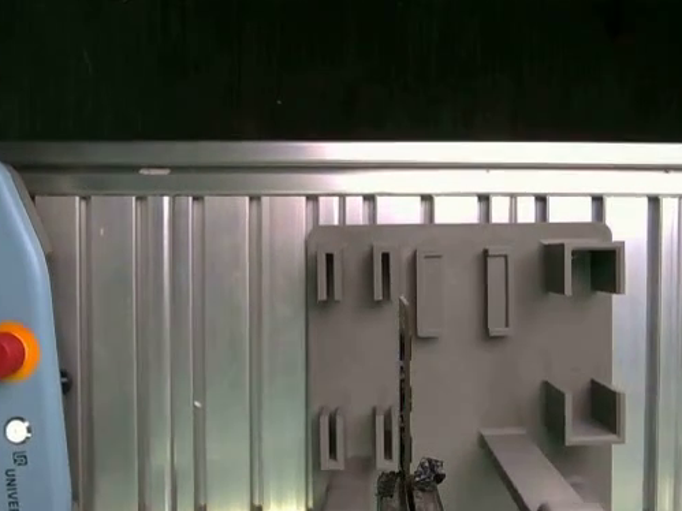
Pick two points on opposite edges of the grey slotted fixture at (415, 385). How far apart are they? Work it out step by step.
Physical size ≈ 19.9 cm
Endpoints: (309, 385), (610, 385)
Apparent size = 610 − 309 = 301 px
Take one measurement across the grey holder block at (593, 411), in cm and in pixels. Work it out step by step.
Physical size ≈ 5.0 cm
Endpoints: (545, 414), (625, 410)
Apparent size = √((625 − 545)² + (414 − 410)²) = 80 px
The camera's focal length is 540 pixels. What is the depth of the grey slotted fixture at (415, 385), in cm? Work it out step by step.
Distance from the camera = focal length × physical size / apparent size = 540 × 19.9 / 301 = 35.7 cm
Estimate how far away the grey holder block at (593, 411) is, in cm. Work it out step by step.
Distance from the camera = focal length × physical size / apparent size = 540 × 5.0 / 80 = 33.8 cm
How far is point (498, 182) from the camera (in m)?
0.38
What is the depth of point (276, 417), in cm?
37.8
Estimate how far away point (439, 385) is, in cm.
37.1
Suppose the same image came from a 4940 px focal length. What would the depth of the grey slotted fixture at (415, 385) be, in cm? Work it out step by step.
Distance from the camera = focal length × physical size / apparent size = 4940 × 19.9 / 301 = 326.6 cm
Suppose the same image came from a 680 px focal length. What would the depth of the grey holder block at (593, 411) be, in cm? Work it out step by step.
Distance from the camera = focal length × physical size / apparent size = 680 × 5.0 / 80 = 42.5 cm
